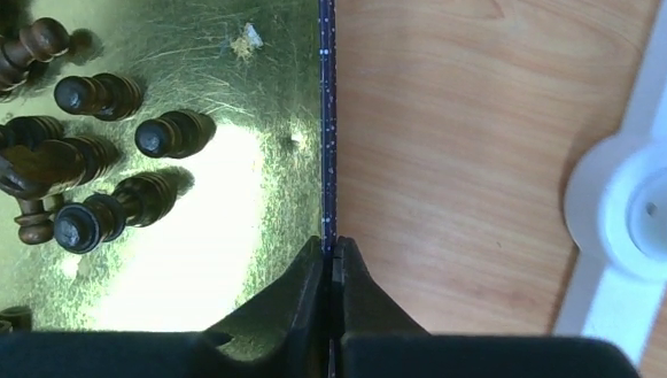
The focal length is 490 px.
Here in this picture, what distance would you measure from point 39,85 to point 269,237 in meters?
0.097

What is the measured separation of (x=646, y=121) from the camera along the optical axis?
0.187 metres

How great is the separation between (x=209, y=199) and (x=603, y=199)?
14.6 cm

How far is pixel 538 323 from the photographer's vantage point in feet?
0.724

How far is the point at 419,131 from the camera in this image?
0.678 feet

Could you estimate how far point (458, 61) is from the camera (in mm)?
201

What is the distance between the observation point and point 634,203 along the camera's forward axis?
0.178m

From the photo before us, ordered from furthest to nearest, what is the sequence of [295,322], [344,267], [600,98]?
[600,98], [344,267], [295,322]

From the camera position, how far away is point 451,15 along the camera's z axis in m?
0.198

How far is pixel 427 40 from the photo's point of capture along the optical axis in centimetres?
20.0

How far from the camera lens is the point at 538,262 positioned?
0.215m

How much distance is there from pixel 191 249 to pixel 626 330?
176mm

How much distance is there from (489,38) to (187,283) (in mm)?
152

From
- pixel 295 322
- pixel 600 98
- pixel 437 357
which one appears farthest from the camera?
pixel 600 98

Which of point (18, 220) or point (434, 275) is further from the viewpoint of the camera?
point (434, 275)

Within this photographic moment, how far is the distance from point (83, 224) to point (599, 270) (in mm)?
190

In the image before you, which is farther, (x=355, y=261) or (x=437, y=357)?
(x=355, y=261)

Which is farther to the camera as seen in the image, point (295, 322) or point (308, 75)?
point (308, 75)

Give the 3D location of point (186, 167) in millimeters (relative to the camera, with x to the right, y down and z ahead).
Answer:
(-51, -8, 174)

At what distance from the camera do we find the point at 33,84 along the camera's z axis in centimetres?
17.6

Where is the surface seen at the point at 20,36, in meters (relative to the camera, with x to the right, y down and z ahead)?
(-0.104, -0.051, 0.167)

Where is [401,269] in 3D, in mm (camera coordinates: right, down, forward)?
(30, 36, 218)

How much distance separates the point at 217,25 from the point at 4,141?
7.8cm
